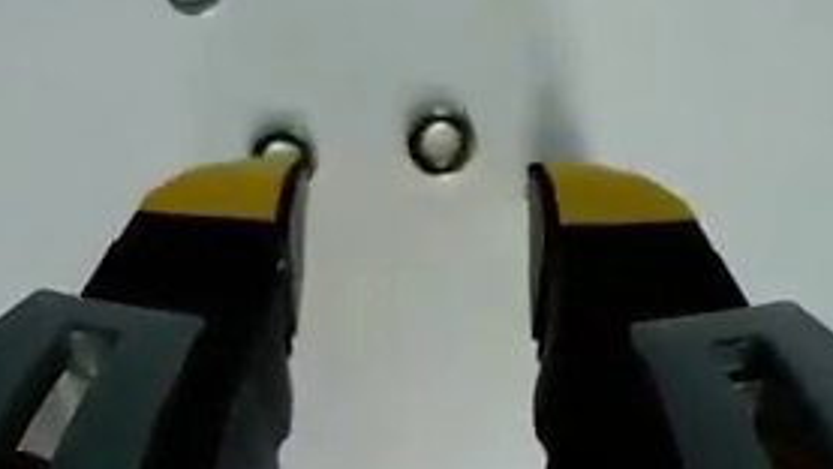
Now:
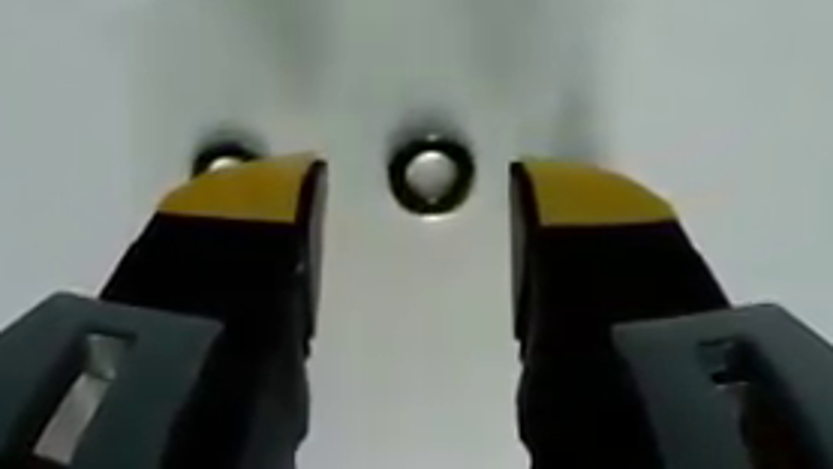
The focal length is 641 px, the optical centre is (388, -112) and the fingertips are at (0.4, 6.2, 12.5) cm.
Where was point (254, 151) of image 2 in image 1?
[300, 138]
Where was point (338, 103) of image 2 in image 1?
[367, 96]
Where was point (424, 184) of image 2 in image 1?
[434, 150]
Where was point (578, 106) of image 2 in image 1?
[556, 97]
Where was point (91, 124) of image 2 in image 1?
[163, 126]
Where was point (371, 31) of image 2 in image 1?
[387, 35]
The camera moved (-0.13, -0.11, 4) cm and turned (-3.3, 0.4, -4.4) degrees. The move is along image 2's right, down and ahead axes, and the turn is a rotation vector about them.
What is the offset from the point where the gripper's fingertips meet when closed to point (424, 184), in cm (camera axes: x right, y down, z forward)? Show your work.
Match in image 1: (434, 150)
Lens distortion: large, but it mostly cancels out here
Without the rotation = (434, 150) rotated by (3.3, -0.4, 4.4) degrees = (410, 110)
Shift in y = 110 − 184 = -74 px
Pixels from centre = 110 − (-112) = 222 px
Depth = (focal length × move down − pixels from centre × move ahead) / shift = (641 × (-0.11) − 222 × 4) / (-74) = (-70.51 − 888) / (-74) = -958.51 / (-74) = 13.0 cm
Right of the camera ≈ 0.8 cm
Down from the camera ≈ 6.4 cm
From the fingertips = (right, down, depth) − fingertips = (0.8, 6.4, 13.0) − (0.4, 6.2, 12.5) = (0.4, 0.2, 0.5) cm
Is that point where the fingertips would close? yes
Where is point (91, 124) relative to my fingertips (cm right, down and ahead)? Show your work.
Match in image 1: (163, 126)
Lens distortion: too large to triangulate
Depth by eye ≈ 13.2 cm
Right of the camera ≈ -7.0 cm
Down from the camera ≈ 5.6 cm
From the fingertips = (right, down, depth) − fingertips = (-7.0, 5.6, 13.2) − (0.4, 6.2, 12.5) = (-7.4, -0.6, 0.7) cm
Is that point where the fingertips would close? no
